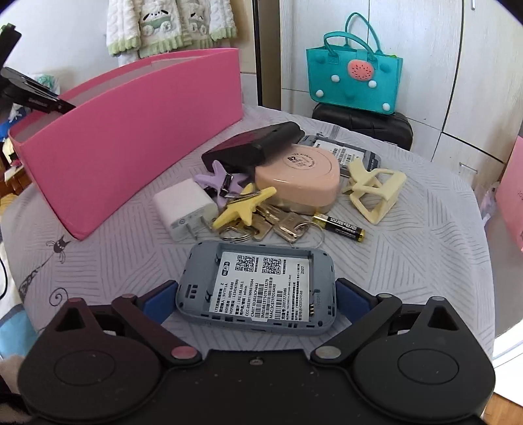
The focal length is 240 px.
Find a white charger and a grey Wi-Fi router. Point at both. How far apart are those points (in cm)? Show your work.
White charger: pixel (184, 205), depth ≈ 17.4 cm
Grey Wi-Fi router: pixel (258, 293), depth ≈ 12.4 cm
Offset in the image plane ≈ 7.4 cm
Depth offset = 17.4 − 12.4 = 5.0 cm
Total distance = √(offset in the image plane² + depth offset²) = √(7.4² + 5.0²) = 8.9 cm
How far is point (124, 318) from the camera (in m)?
0.068
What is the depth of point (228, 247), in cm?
14.3
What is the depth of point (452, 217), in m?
0.196
